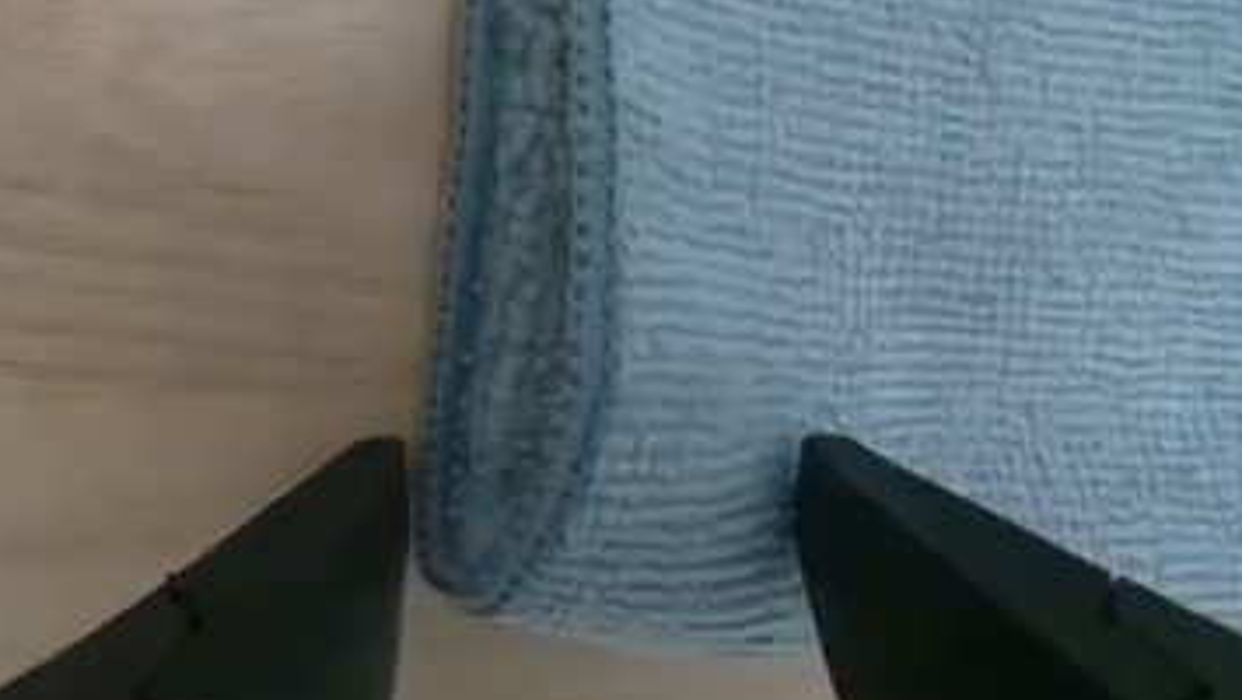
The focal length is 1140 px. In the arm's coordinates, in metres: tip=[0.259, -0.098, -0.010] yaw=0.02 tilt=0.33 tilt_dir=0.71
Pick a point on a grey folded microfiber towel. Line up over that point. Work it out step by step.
Grey folded microfiber towel: at (1054, 117)
Going straight down, the gripper lands at: (607, 494)
Offset right in the image ≈ 0.051 m
Offset up in the image ≈ 0.036 m
Image right, in the arm's axes = (cos(yaw), sin(yaw)) = (cos(0.02), sin(0.02)) = (1.000, 0.020)
Image up, in the arm's axes = (-sin(yaw), cos(yaw)) = (-0.020, 1.000)
Move = offset right * image right + offset up * image up = 0.051 * (1.000, 0.020) + 0.036 * (-0.020, 1.000) = (0.050, 0.037) m
New position = tip + move = (0.259, -0.098) + (0.050, 0.037) = (0.309, -0.061) m
Length of the move = sqrt(0.050^2 + 0.037^2) = 0.062 m
Lined up already (within 0.02 m)? 0.062 >= 0.02, so no
